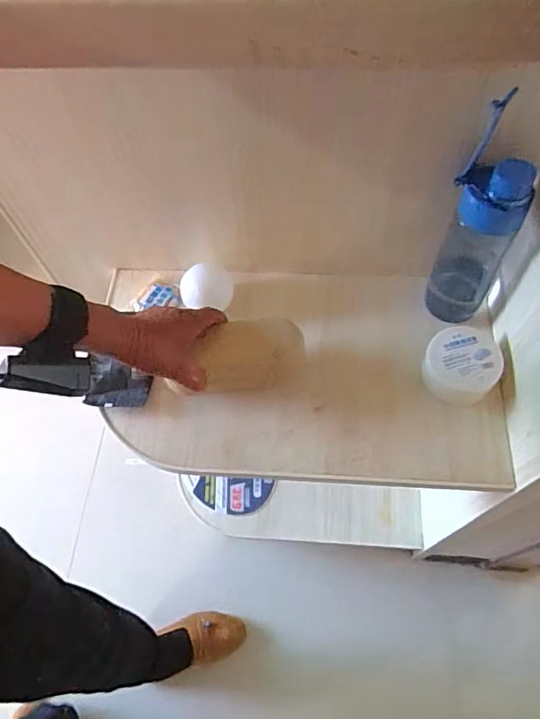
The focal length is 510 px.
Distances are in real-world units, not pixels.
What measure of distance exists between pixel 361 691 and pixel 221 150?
38.92 inches

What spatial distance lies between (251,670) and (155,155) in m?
0.951

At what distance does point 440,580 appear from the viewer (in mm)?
1049

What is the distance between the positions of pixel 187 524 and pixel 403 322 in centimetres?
69.8

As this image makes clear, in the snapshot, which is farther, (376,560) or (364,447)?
(376,560)

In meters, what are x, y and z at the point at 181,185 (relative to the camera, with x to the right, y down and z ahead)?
(-0.102, -0.201, 0.584)

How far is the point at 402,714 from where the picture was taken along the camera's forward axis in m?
0.958

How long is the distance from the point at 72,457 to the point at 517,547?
866 millimetres

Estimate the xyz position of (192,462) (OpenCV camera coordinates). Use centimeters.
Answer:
(-8.8, 11.5, 58.3)

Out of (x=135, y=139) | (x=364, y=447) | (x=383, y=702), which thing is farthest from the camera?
(x=383, y=702)

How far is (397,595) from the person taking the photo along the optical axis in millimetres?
1057

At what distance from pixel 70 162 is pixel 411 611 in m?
1.006

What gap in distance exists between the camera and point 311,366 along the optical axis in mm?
630

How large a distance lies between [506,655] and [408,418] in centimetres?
68.6

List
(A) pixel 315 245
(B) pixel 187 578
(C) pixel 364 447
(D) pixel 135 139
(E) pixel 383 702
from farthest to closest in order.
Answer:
(B) pixel 187 578 → (E) pixel 383 702 → (A) pixel 315 245 → (C) pixel 364 447 → (D) pixel 135 139

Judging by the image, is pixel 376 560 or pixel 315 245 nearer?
pixel 315 245

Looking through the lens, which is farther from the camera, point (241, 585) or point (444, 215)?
point (241, 585)

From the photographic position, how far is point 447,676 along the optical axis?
979 mm

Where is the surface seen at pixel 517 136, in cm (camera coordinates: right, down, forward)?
(22.9, -20.6, 46.0)

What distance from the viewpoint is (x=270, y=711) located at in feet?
3.200

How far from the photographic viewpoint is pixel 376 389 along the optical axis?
612 mm

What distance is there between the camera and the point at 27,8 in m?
0.138

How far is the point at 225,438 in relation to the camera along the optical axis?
596 mm
